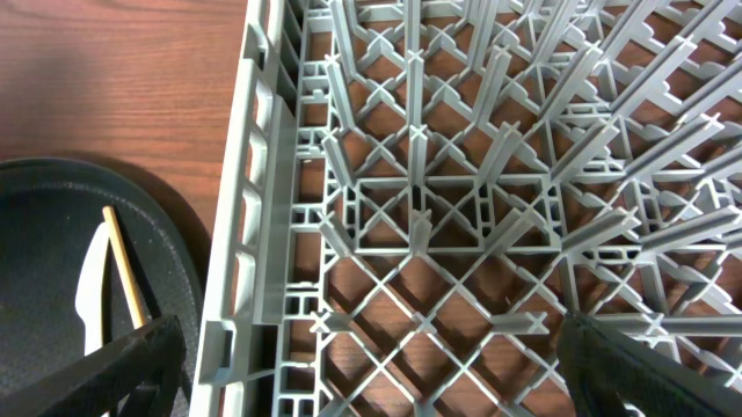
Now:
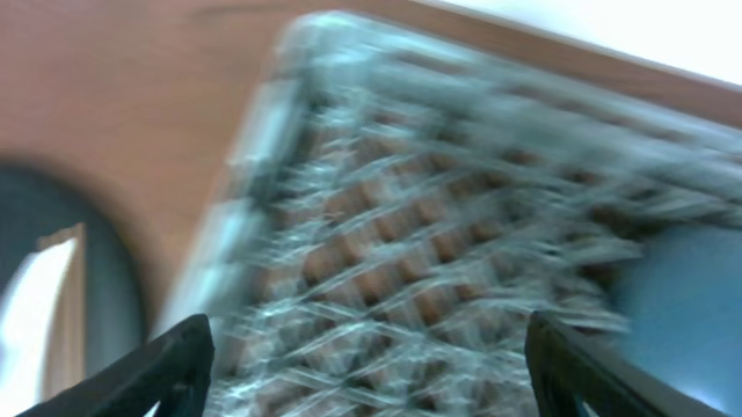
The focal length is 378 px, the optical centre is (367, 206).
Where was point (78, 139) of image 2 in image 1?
[93, 118]
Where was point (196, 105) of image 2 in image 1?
[195, 54]
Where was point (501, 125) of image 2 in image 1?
out of view
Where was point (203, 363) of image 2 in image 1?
on the gripper
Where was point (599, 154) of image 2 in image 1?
out of view
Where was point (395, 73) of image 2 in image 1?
out of view
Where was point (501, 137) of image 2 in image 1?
out of view
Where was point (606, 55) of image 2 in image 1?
out of view
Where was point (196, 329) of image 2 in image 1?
on the gripper
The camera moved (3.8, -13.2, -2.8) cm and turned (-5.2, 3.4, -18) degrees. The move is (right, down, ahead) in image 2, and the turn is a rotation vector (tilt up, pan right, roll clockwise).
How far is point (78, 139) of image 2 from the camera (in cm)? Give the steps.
Match in image 1: (93, 118)
Lens distortion: small
Corrected for the turn = (93, 118) rotated by (5.2, -3.4, 18) degrees = (97, -15)
Disparity in y = -15 - 139 = -154 px
Pixels from centre = -15 - 206 = -221 px
Depth = (focal length * move down - pixels from centre * move ahead) / disparity = (378 * (-13.2) - (-221) * (-2.8)) / (-154) = (-4989.6 - 618.8) / (-154) = -5608.4 / (-154) = 36.4 cm
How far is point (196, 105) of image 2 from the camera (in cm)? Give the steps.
Match in image 1: (195, 54)
Lens distortion: small
Corrected for the turn = (195, 54) rotated by (5.2, -3.4, 18) degrees = (224, -46)
Disparity in y = -46 - 105 = -151 px
Pixels from centre = -46 - 206 = -252 px
Depth = (focal length * move down - pixels from centre * move ahead) / disparity = (378 * (-13.2) - (-252) * (-2.8)) / (-151) = (-4989.6 - 705.6) / (-151) = -5695.2 / (-151) = 37.7 cm
